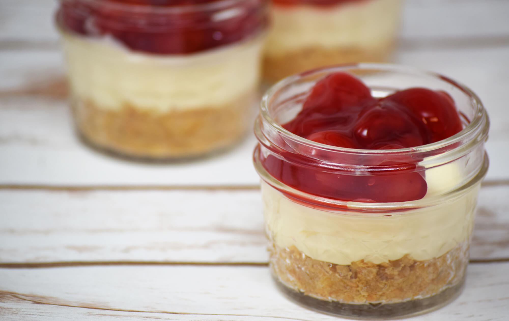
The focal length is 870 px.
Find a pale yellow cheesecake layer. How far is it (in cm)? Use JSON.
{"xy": [371, 228], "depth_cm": 25.1}
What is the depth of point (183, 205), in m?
0.339
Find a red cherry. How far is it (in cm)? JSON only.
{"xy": [430, 110], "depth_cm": 26.5}
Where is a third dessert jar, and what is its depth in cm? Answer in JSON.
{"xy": [370, 188], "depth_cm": 24.7}
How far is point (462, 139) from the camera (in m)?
0.252
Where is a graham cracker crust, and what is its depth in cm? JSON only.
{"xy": [368, 277], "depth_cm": 25.6}
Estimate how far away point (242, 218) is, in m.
0.329
